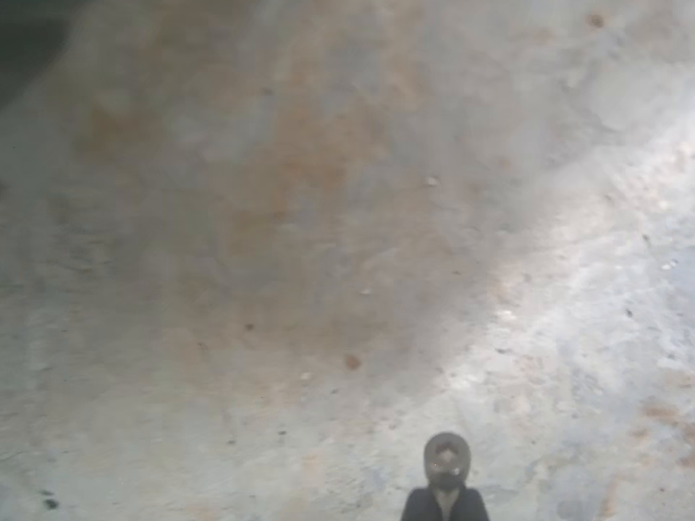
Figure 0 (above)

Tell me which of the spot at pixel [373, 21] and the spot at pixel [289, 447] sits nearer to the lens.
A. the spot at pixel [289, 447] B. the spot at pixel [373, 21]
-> B
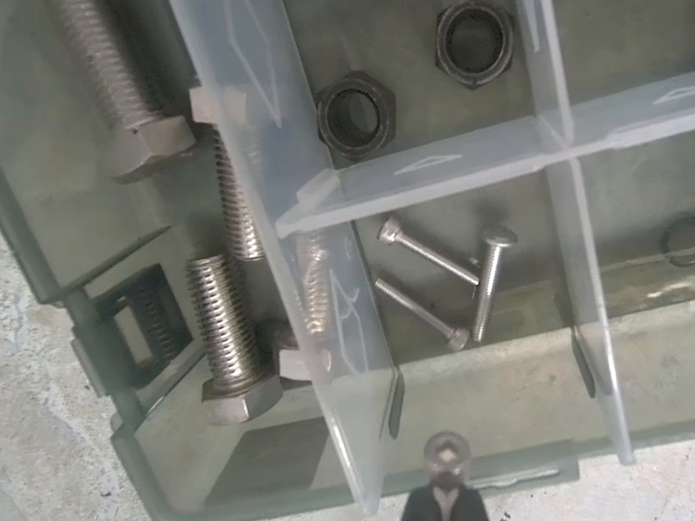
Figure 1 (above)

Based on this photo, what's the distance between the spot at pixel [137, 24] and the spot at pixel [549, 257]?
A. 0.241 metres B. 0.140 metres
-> B
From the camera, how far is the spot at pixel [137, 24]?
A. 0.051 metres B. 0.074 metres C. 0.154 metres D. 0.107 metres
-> C
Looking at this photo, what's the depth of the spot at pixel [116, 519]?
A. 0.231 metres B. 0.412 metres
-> A
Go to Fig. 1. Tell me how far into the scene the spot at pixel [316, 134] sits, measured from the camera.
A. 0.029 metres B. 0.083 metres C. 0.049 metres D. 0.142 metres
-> D
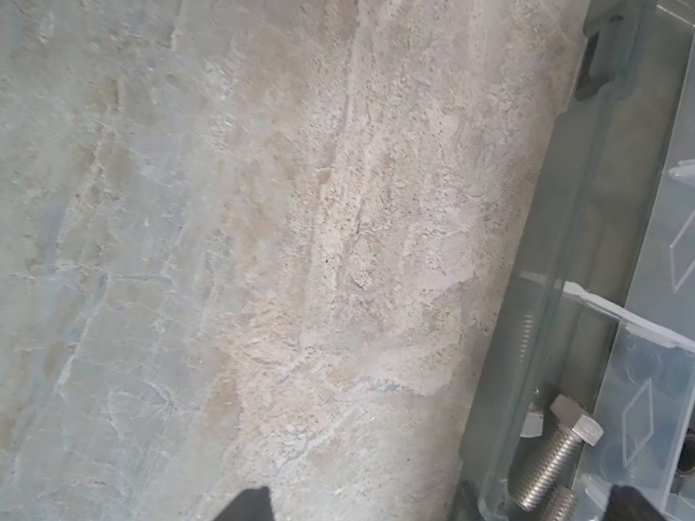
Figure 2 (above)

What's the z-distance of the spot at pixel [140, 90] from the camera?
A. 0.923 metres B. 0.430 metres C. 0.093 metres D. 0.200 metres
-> D
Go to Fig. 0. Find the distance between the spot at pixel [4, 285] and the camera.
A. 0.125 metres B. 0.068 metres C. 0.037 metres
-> A
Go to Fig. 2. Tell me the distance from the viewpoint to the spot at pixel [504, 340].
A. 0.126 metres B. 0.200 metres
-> B
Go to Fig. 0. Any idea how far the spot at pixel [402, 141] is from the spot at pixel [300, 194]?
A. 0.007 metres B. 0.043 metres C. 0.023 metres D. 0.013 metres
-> C
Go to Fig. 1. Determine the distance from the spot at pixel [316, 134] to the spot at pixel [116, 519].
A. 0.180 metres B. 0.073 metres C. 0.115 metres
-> A
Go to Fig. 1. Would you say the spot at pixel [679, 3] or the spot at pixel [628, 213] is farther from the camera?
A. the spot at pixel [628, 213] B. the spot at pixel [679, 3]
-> A
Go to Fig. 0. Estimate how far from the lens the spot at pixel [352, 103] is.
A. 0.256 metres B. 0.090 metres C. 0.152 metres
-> B
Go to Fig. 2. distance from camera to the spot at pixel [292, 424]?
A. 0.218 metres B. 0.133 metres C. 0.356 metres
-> A
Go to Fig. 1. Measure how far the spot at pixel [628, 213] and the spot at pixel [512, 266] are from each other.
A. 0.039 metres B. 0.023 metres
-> A
